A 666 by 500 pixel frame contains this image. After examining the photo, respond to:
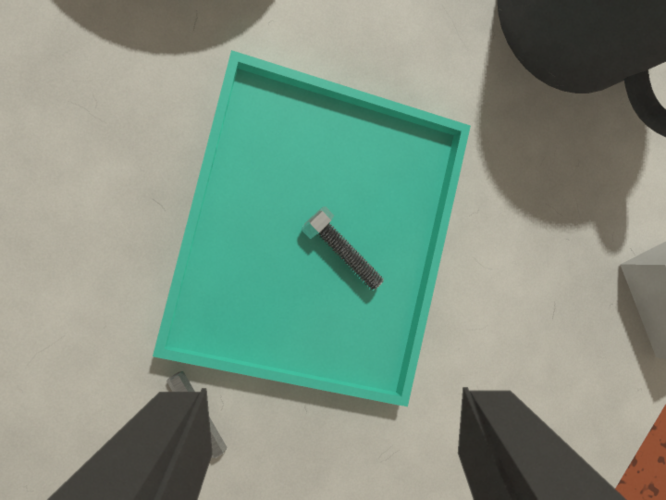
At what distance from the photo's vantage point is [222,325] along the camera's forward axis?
0.714 ft

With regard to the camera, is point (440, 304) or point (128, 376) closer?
point (128, 376)

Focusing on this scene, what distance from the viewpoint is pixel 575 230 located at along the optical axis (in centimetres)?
25.5

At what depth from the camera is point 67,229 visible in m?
0.209

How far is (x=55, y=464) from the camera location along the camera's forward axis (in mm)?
207

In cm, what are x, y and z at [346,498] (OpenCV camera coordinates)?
(0.6, 10.9, 23.0)

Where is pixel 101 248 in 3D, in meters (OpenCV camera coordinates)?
(-0.093, -0.001, 0.212)

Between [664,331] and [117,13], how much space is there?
11.09 inches

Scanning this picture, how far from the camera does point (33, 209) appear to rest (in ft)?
0.679

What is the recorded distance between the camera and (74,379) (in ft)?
0.685

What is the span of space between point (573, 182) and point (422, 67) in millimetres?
93

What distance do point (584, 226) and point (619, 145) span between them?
4.5 cm

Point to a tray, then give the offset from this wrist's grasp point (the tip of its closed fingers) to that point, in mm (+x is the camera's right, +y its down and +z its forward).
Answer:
(293, 280), offset (-17, -17, 132)

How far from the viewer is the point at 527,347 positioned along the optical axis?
0.816 feet

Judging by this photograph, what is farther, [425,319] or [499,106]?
[499,106]

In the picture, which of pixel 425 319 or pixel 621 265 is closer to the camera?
pixel 425 319

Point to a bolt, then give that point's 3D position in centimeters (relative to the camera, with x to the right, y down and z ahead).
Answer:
(341,247), at (0.4, -0.1, 21.9)

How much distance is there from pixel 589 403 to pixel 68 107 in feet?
0.882

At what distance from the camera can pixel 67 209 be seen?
209mm
